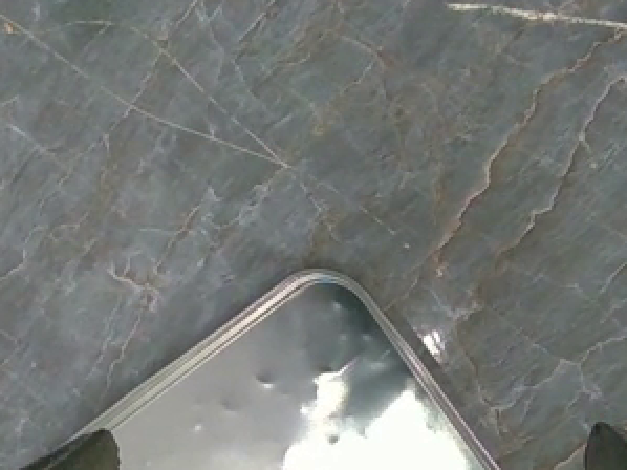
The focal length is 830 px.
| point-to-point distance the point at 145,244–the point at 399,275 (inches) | 3.7 |
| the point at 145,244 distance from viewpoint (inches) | 12.1 |
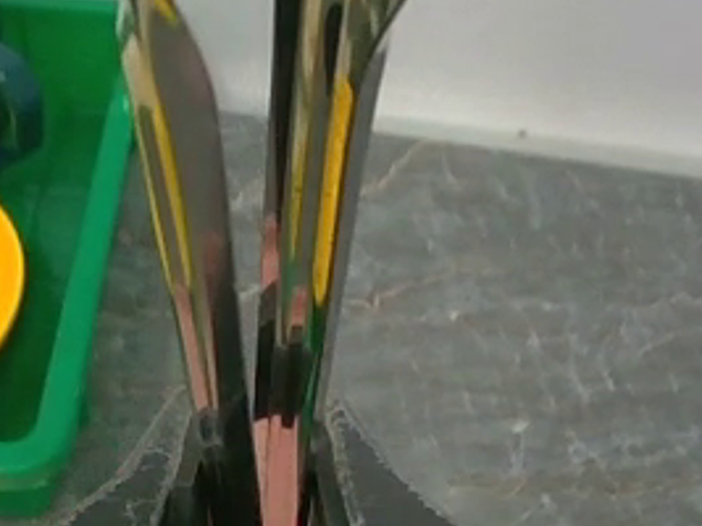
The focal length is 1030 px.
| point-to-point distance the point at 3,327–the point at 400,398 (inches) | 6.2 |
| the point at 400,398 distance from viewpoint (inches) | 16.4 |
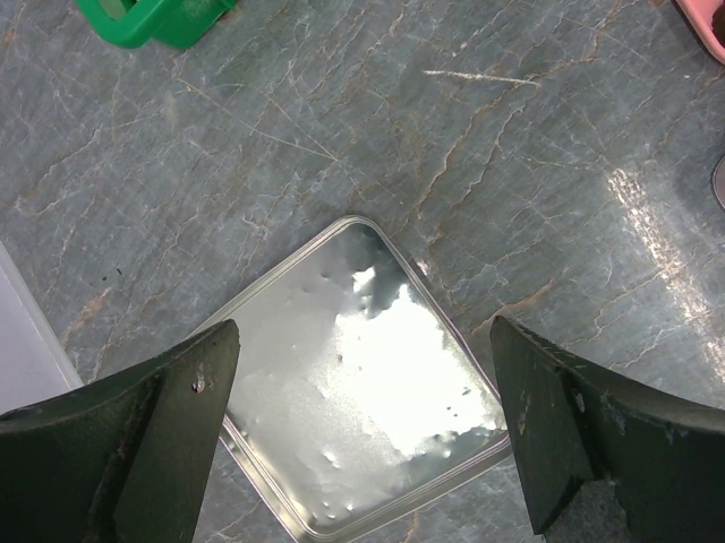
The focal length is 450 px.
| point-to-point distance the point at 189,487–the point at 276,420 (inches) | 8.7 |
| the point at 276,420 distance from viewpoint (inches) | 12.6 |
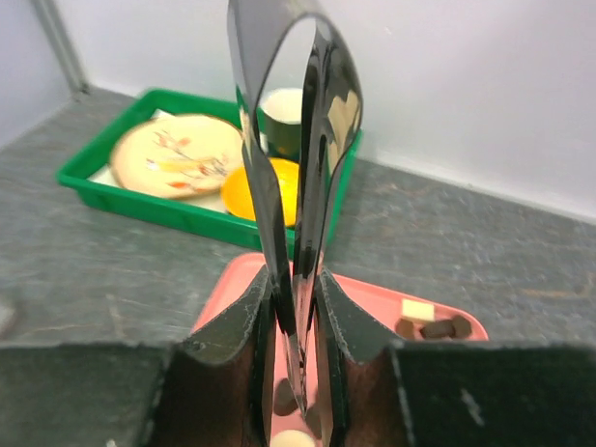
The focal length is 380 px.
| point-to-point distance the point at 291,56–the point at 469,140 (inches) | 12.0 |
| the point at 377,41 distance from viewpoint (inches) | 20.5 |
